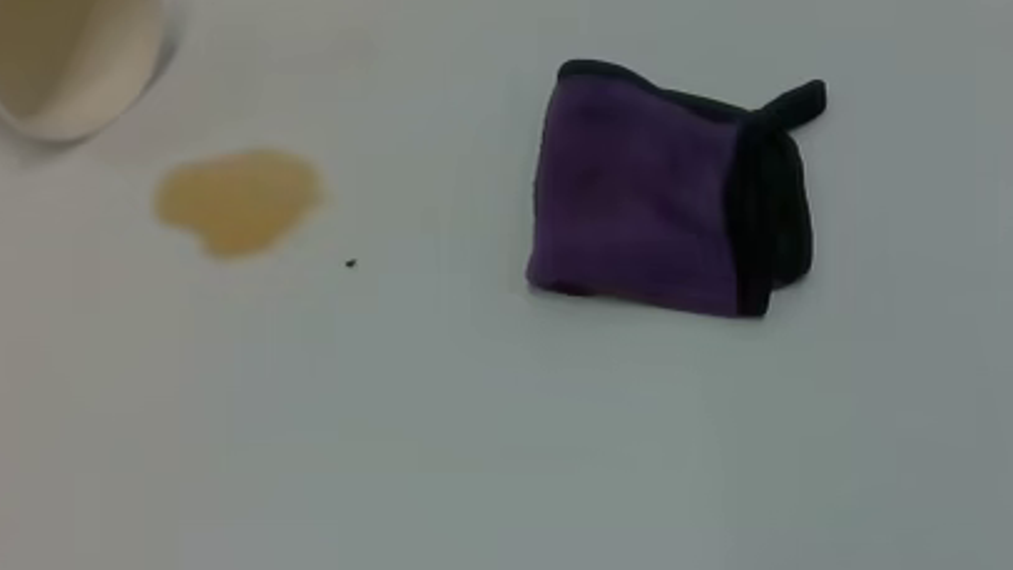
To give the stain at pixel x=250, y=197 more sideways clearance from the cup, which way should the stain be slid in the image, right or left?
right
If x-coordinates increased from the right edge toward the left edge, would the cup have a higher x-coordinate than the stain?
yes
With y growing downward, would a filter keeping objects whose y is smaller than the y of the cup keep the stain?
no
Scanning the photo from top to bottom, which of the cup or the stain would you reach first?
the cup
